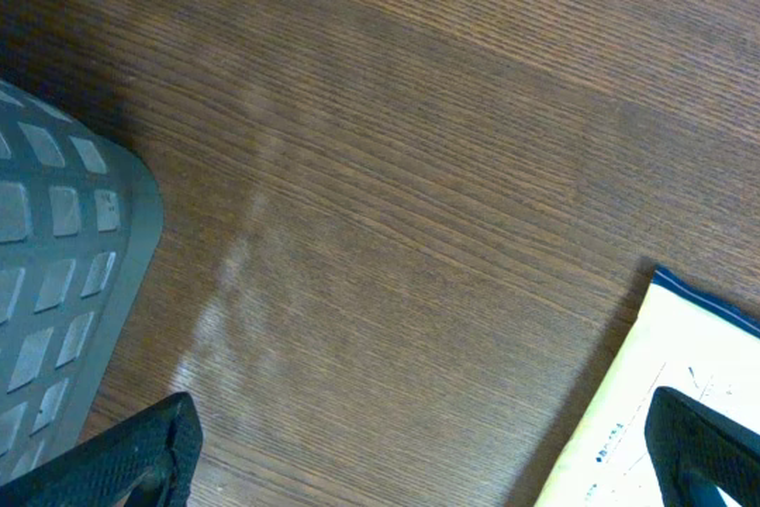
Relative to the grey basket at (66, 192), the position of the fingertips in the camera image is lower.
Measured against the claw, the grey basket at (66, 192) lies left.
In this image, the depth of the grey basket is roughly 17.6 centimetres.
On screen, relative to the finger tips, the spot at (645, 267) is higher.
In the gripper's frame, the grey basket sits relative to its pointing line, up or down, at 1.7 centimetres up.
